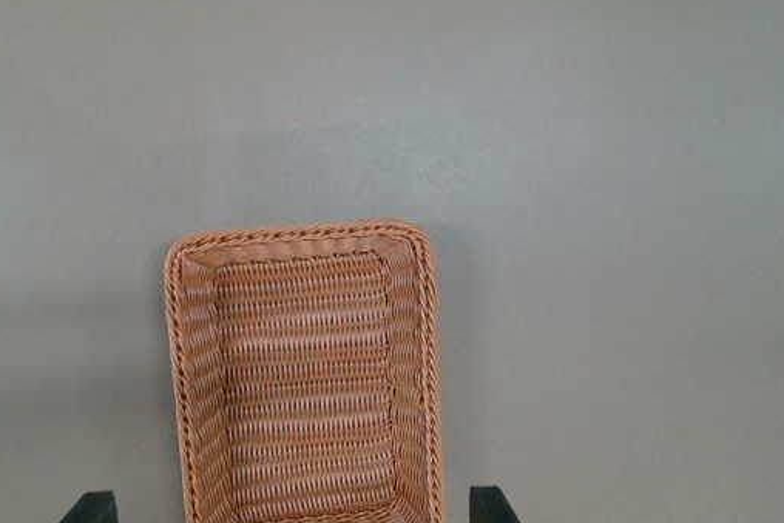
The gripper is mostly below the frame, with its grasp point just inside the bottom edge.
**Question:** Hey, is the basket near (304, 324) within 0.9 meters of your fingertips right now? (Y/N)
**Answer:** Y.

